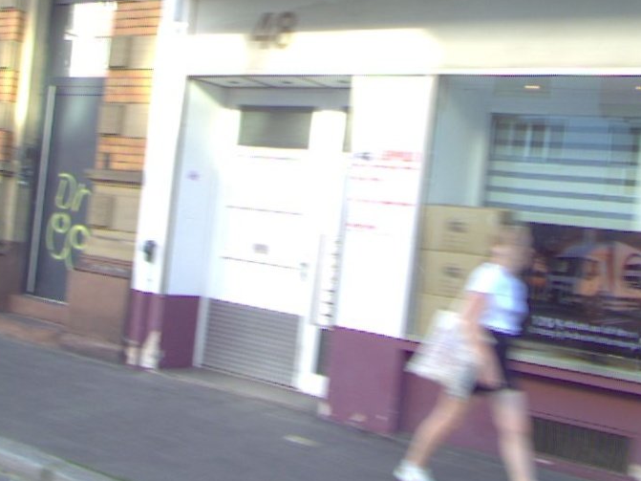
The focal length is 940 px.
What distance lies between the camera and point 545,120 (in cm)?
755

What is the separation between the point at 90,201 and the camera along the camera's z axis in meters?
9.41

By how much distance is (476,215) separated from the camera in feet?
22.1

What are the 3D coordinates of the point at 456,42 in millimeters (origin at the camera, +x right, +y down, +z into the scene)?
(969, -1373, 6859)

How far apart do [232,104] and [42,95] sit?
8.03 feet

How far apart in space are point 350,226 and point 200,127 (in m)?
1.97

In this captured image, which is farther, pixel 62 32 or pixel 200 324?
pixel 62 32

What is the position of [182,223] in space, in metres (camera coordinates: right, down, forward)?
(-1.25, -0.15, 8.41)

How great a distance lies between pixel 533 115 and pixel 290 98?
216 cm

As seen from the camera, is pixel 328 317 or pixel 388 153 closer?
pixel 388 153

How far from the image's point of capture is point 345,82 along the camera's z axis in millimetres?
7561

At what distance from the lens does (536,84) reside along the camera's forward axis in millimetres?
6809

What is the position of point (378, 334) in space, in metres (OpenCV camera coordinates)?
(0.43, 0.68, 7.09)

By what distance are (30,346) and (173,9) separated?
11.2 ft

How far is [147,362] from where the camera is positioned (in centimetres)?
835

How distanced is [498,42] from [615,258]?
1.65 m

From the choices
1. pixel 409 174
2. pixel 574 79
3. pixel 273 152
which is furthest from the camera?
pixel 273 152

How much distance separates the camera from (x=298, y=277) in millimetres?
8238

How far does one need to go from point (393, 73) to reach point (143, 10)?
112 inches

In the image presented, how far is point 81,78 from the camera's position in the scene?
9.54 metres

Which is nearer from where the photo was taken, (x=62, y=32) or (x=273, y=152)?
(x=273, y=152)

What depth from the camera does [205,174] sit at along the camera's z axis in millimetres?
8607

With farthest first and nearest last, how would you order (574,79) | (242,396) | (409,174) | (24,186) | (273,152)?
(24,186) → (273,152) → (242,396) → (409,174) → (574,79)
